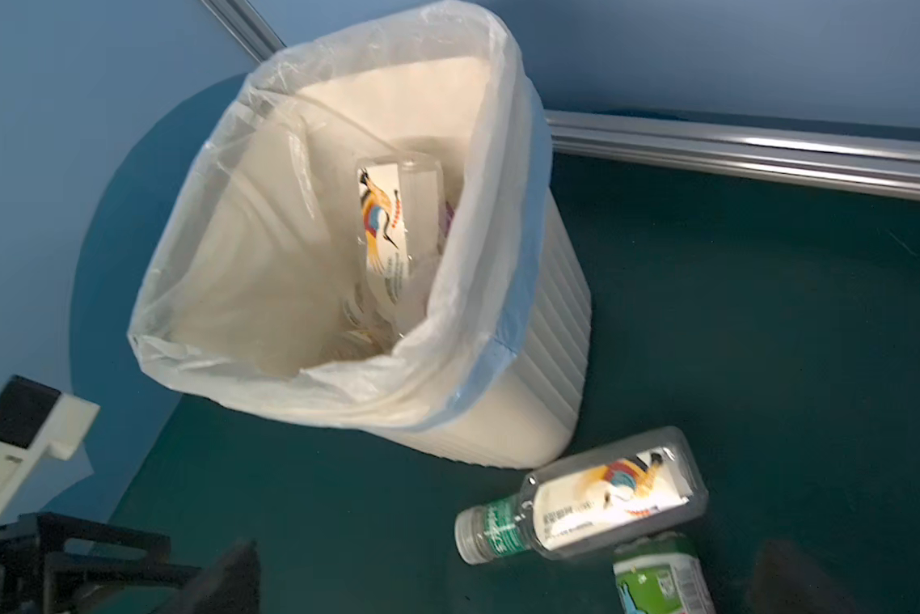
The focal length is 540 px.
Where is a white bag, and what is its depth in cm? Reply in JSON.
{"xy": [415, 82], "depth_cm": 39.1}
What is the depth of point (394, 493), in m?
0.548
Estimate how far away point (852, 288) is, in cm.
46.6
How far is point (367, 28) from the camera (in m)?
0.391
